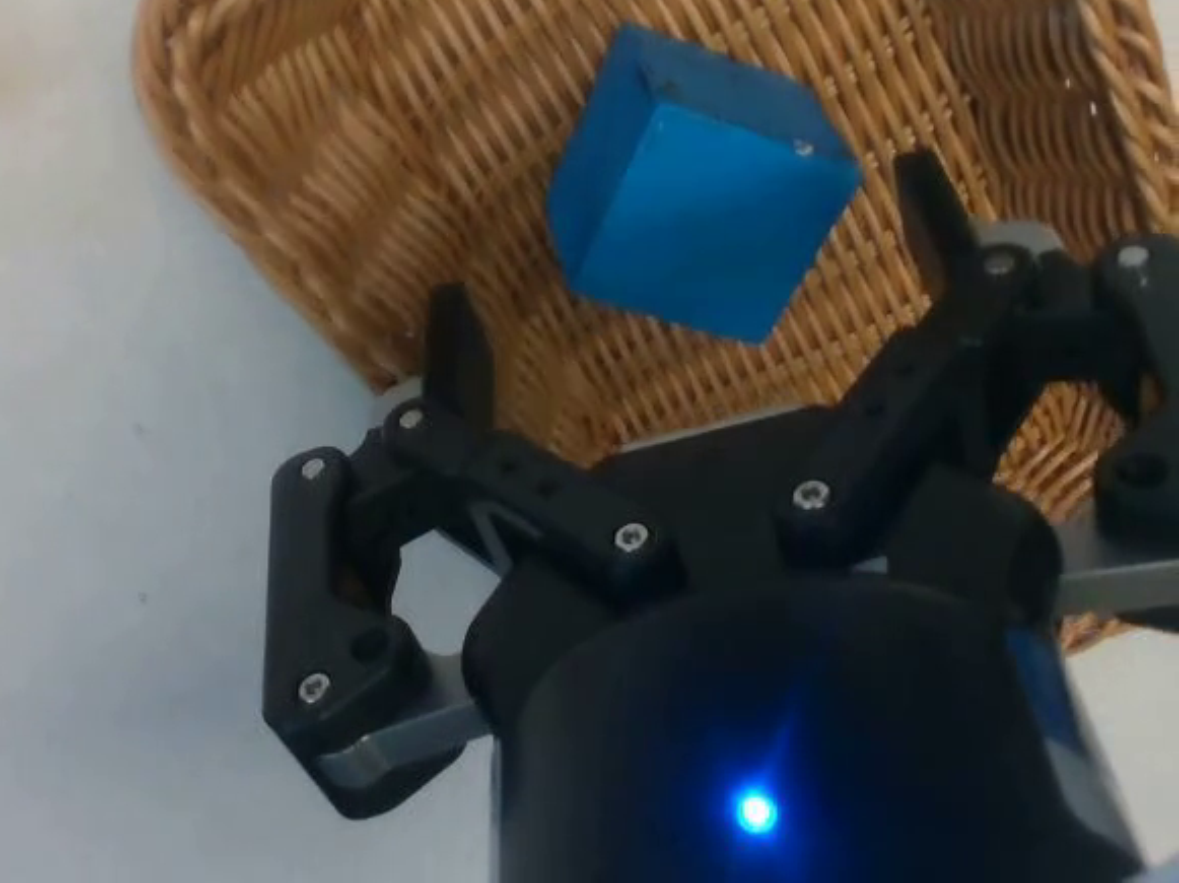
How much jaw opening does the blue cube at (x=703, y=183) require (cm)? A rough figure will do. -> 7 cm
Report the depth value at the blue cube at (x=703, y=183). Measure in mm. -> 262 mm
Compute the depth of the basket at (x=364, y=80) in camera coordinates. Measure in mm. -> 300 mm
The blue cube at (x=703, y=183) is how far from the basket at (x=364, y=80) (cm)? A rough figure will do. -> 9 cm
